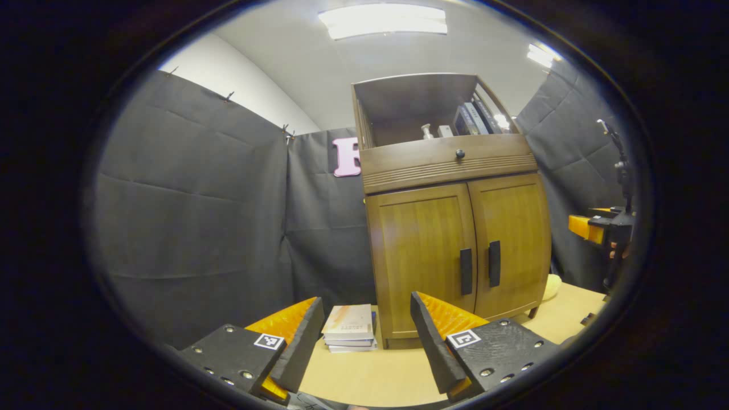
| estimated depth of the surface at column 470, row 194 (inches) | 19.7 |
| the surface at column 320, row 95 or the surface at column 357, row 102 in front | surface at column 357, row 102 |
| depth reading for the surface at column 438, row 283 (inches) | 19.1 |
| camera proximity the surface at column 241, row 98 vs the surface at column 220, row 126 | surface at column 220, row 126 |
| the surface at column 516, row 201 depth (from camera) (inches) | 17.8 |
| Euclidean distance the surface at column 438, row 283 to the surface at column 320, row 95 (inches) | 122.1 |
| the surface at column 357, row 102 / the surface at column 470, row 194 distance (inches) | 26.3 |
